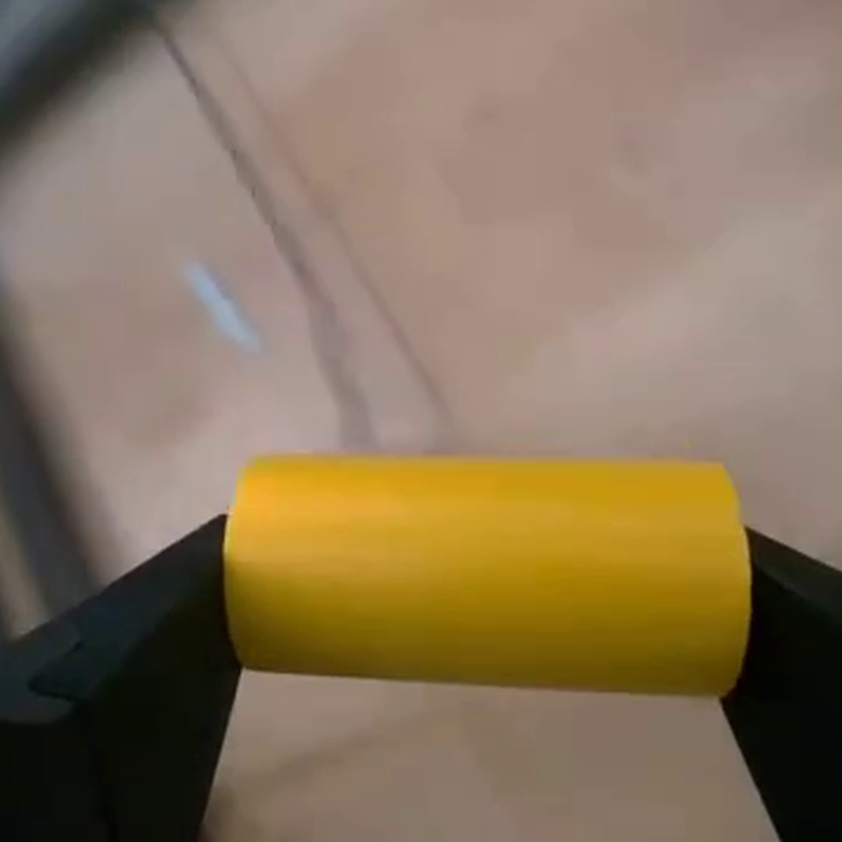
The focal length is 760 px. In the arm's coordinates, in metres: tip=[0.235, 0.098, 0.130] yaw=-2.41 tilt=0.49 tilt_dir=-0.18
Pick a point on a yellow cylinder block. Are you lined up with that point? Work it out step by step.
Yellow cylinder block: pixel (485, 574)
Going straight down, the gripper lands at: (461, 561)
Error right in the image ≈ 0.008 m
Error up in the image ≈ 0.002 m
Image right, in the arm's axes = (cos(yaw), sin(yaw)) = (cos(-2.41), sin(-2.41)) = (-0.744, -0.668)
Image up, in the arm's axes = (-sin(yaw), cos(yaw)) = (0.668, -0.744)
Move = error right * image right + error up * image up = 0.008 * (-0.744, -0.668) + 0.002 * (0.668, -0.744) = (-0.005, -0.007) m
Goal = tip + move = (0.235, 0.098) + (-0.005, -0.007) = (0.230, 0.091) m
Distance to move = sqrt((-0.005)^2 + (-0.007)^2) = 0.009 m
Lined up (within 0.02 m)? 0.009 < 0.02, so yes
